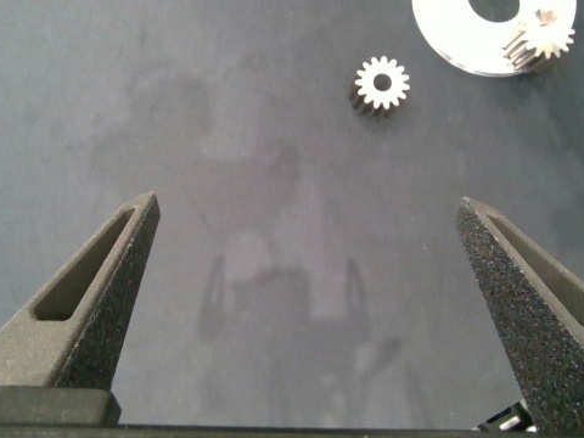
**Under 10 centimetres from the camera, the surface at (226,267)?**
no

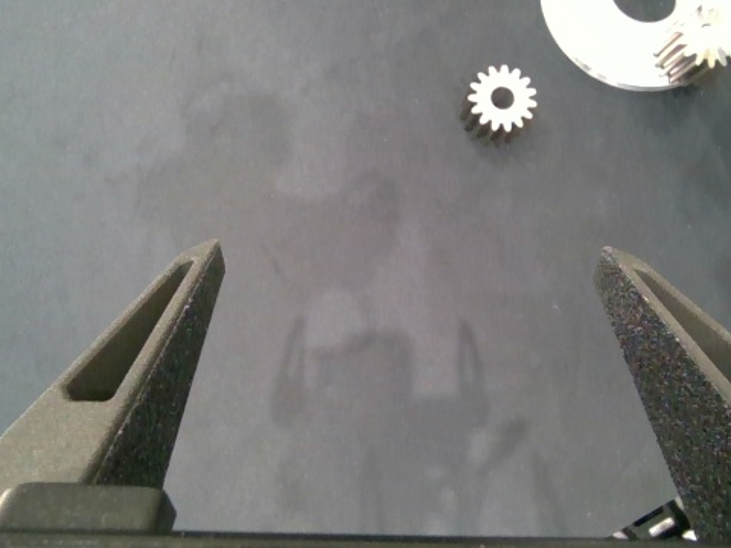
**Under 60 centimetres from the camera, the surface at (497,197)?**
yes

